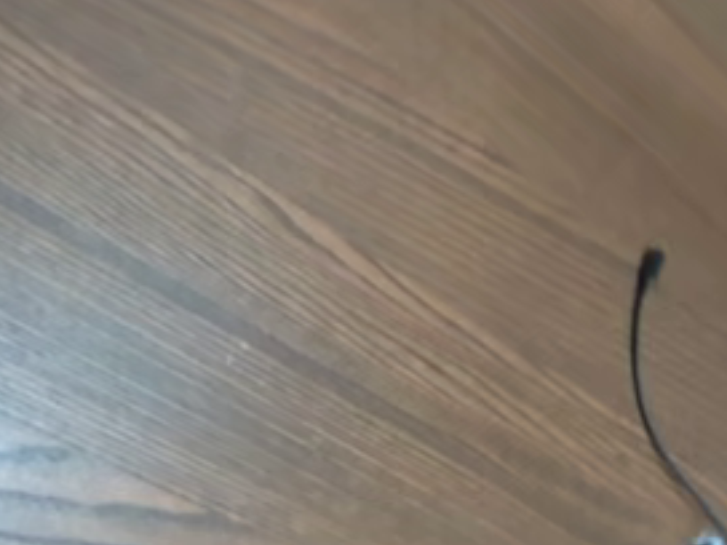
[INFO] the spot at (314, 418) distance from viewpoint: 0.433 m
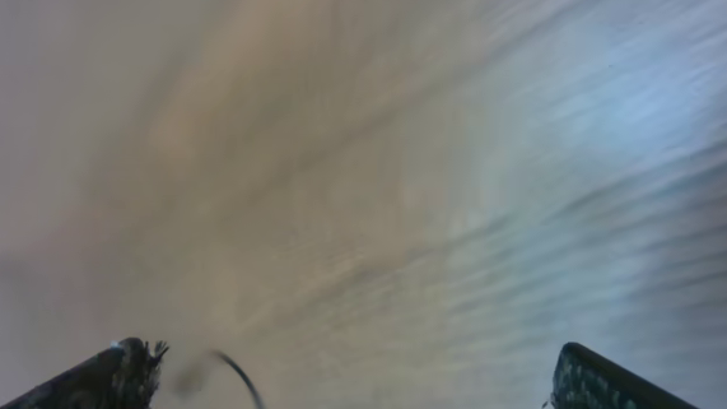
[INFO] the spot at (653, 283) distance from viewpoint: 0.192 m
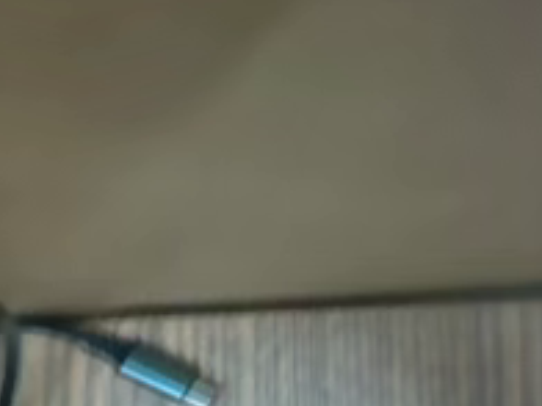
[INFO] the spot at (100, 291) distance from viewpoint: 0.232 m
